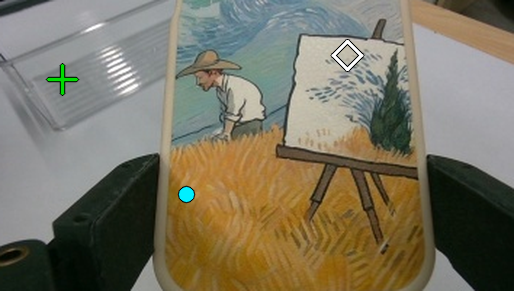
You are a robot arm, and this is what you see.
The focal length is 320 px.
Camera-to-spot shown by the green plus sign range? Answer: about 30.6 centimeters
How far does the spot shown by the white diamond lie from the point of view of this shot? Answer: about 8.8 centimeters
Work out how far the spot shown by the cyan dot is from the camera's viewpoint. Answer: about 8.4 centimeters
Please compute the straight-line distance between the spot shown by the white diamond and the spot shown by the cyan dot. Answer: about 5.8 centimeters
